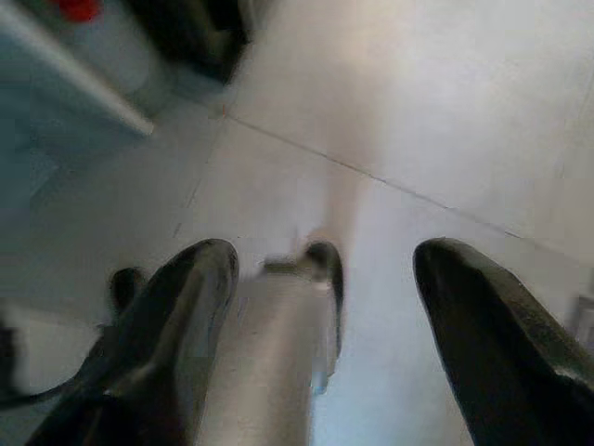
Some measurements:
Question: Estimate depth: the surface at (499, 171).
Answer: 631 millimetres

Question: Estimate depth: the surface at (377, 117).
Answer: 641 millimetres

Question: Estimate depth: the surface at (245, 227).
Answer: 631 millimetres

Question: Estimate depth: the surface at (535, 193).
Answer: 630 millimetres

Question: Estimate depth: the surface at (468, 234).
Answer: 622 millimetres

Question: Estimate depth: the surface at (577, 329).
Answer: 614 millimetres

